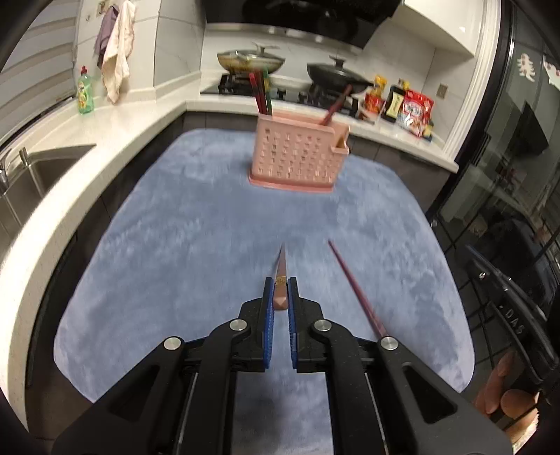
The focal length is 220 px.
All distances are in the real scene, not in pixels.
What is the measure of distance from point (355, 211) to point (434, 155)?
752 millimetres

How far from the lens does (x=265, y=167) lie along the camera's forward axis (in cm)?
40.6

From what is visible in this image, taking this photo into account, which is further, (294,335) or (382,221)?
(382,221)

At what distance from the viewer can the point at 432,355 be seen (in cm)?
23.5

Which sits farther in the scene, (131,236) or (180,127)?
(180,127)

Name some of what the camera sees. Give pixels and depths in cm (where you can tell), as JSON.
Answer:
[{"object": "pink utensil holder", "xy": [296, 156], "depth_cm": 38.8}, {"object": "brown chopstick", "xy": [281, 270]}, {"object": "blue mat", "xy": [196, 224], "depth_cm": 32.8}]

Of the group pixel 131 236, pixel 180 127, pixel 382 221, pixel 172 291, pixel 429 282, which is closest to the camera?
pixel 172 291

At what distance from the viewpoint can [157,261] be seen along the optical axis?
0.268m

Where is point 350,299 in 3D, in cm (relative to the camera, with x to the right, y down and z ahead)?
(10.2, 10.5, 29.2)

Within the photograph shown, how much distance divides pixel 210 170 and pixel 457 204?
2.529 metres

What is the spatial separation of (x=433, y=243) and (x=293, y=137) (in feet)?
1.322

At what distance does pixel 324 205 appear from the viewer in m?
0.427

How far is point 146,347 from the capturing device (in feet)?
0.614

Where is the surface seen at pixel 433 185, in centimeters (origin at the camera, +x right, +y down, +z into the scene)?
(83.3, -22.7, 94.0)

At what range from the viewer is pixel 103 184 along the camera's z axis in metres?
0.306

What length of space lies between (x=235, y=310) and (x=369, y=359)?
0.687 feet

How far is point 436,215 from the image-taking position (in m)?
1.111

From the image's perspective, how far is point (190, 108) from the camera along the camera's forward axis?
659 millimetres
